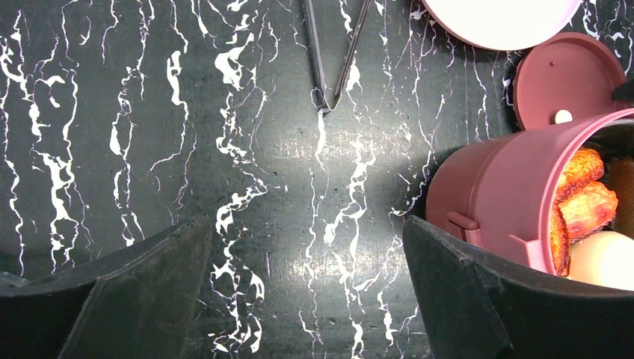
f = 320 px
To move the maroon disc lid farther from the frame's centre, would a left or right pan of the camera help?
left

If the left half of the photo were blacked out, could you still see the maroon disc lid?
yes

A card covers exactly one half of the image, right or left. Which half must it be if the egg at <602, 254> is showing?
left

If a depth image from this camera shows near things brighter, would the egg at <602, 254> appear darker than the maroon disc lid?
no

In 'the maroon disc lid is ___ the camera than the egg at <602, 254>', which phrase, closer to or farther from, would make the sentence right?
farther from

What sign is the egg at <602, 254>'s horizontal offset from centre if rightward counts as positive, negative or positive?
positive

